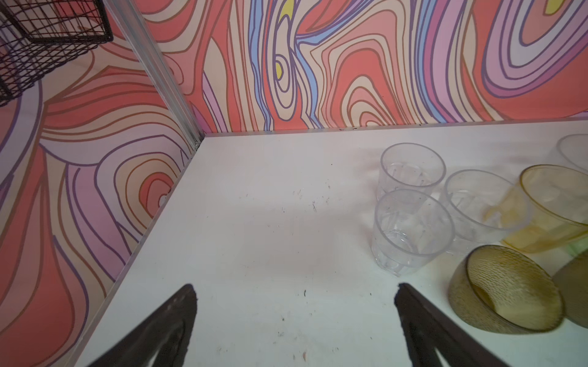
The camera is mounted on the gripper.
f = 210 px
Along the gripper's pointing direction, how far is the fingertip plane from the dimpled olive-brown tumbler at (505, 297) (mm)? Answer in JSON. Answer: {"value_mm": 90}
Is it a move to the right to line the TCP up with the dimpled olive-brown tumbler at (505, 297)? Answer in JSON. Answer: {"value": true}
